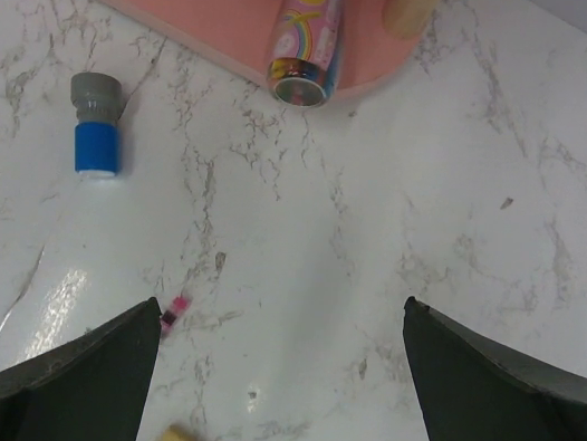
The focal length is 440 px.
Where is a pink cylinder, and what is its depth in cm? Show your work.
Position in the image: (305, 46)
Endpoints: (272, 41), (338, 46)
Size in pixels = √((338 − 272)² + (46 − 41)²) = 66 px
Real size ≈ 4.0 cm
Distance = focal length × real size / size in pixels = 440 × 4.0 / 66 = 26.7 cm
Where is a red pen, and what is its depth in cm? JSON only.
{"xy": [174, 308], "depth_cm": 29.7}
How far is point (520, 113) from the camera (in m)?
0.36
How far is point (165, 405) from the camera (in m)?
0.29
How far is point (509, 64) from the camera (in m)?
0.36
